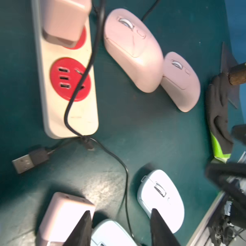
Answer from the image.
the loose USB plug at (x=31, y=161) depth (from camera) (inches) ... 5
